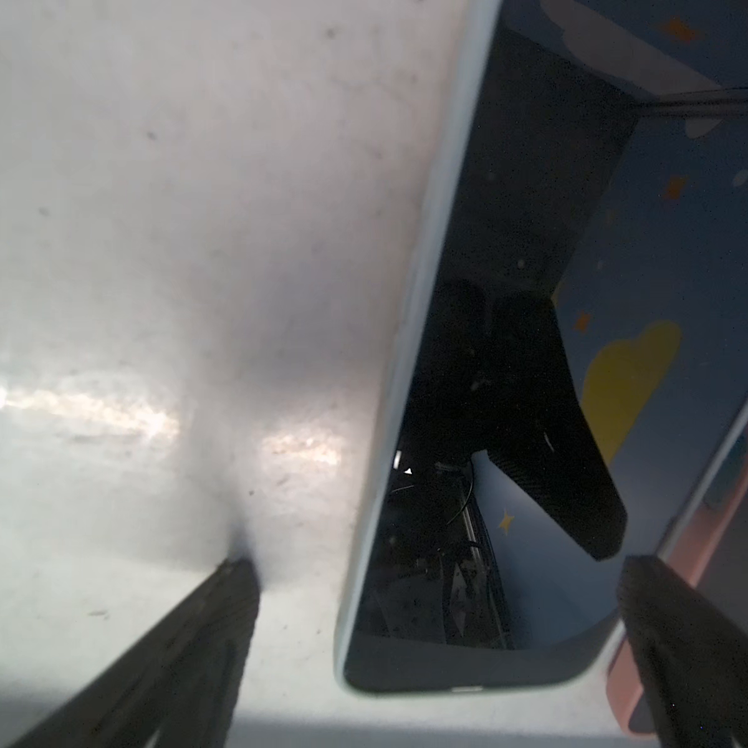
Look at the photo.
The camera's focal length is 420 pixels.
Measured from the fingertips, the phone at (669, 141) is 10 cm away.
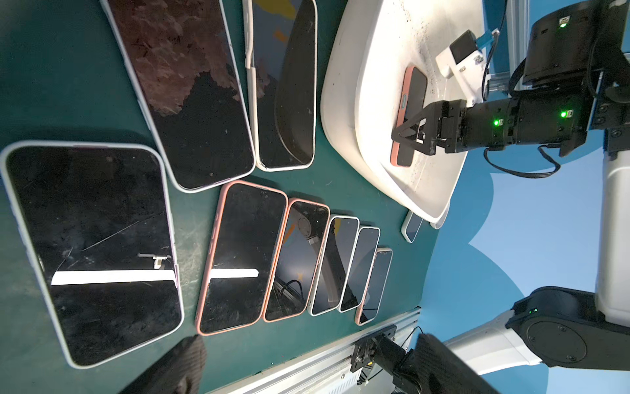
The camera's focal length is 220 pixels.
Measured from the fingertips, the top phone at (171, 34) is 20 cm away.
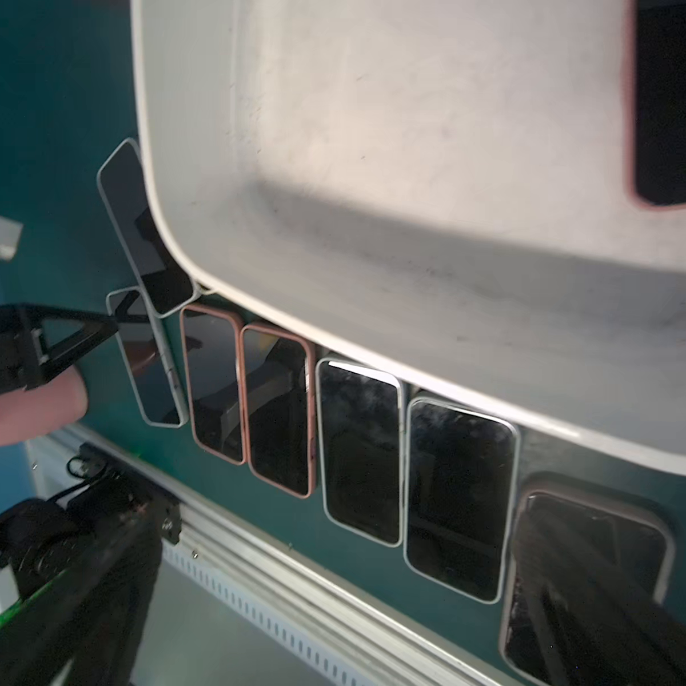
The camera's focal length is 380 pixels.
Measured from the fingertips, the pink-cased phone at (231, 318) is 27 cm away.
